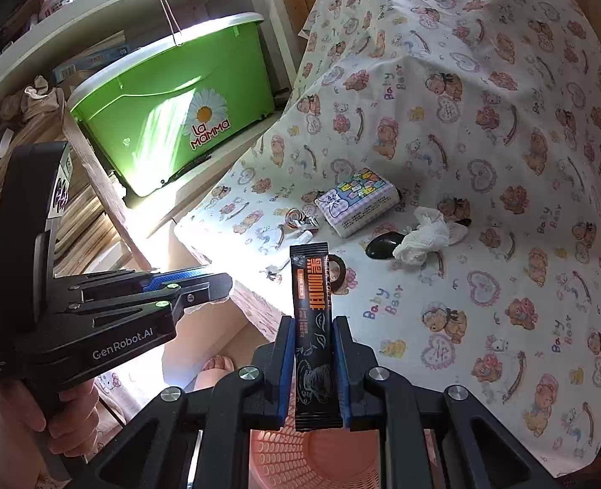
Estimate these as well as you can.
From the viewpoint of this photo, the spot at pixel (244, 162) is 424 mm away.
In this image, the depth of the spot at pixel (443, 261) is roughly 211 mm.
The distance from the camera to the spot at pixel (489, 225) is 215 mm.
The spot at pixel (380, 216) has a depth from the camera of 272 mm.
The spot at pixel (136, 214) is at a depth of 426 mm.
